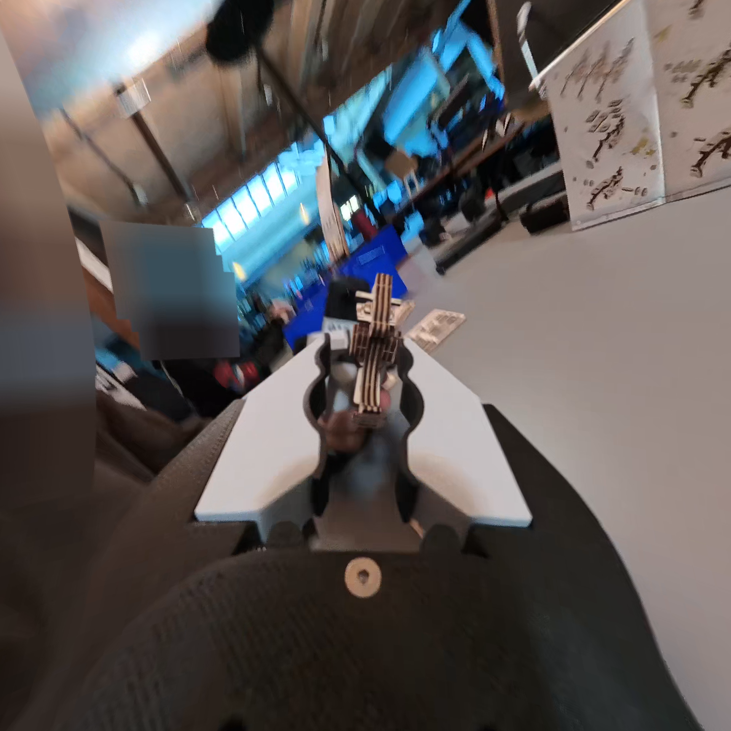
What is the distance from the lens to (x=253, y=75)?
13.588 feet

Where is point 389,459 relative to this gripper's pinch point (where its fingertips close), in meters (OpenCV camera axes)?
(0.022, 0.099, 0.125)

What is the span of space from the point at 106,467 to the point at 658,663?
1.190ft

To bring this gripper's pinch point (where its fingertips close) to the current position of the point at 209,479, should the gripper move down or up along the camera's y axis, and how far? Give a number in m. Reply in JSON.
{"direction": "down", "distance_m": 0.040}

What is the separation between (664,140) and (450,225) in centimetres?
65.5

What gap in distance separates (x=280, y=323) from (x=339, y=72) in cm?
585.4

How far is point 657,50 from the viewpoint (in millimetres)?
250

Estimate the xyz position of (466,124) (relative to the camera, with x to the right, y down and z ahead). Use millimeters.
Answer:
(903, -2143, 2729)

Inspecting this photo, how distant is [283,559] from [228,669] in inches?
0.56

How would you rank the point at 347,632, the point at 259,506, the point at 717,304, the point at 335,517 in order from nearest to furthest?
the point at 347,632 → the point at 259,506 → the point at 717,304 → the point at 335,517

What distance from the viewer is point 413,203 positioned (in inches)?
113.66

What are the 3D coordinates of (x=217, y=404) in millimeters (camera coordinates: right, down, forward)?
(-527, 138, 1093)

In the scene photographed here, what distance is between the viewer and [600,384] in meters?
0.194

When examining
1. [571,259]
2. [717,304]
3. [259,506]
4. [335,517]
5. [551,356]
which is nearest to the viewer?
[259,506]

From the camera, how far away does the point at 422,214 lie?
319.1 centimetres

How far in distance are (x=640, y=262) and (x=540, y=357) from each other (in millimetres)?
117

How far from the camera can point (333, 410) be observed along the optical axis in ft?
0.916

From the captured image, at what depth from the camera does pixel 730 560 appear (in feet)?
0.357

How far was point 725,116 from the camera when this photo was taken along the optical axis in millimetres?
232

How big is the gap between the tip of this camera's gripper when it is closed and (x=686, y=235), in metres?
0.280

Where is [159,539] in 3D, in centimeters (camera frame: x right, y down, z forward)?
(-3.9, 3.3, 5.8)

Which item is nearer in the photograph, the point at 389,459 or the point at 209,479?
the point at 209,479

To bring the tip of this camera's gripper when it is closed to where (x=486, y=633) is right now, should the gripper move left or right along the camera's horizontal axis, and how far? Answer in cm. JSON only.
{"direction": "right", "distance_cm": 1.7}

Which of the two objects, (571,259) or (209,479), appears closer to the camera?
(209,479)

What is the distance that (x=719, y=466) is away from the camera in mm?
129

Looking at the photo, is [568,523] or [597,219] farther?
[597,219]

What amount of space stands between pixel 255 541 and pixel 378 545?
0.179m
